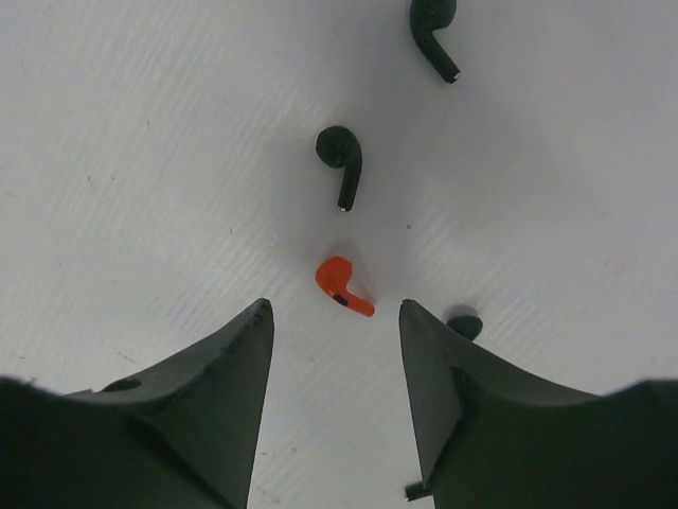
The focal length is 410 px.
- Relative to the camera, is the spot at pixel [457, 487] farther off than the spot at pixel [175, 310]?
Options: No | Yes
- No
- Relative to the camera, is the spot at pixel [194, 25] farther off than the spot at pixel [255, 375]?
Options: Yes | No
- Yes
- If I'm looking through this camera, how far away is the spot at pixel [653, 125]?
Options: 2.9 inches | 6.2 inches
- 6.2 inches
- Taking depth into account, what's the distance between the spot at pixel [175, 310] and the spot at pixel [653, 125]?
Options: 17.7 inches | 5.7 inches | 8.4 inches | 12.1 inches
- 8.4 inches
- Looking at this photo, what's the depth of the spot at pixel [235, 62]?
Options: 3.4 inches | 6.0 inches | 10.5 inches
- 6.0 inches
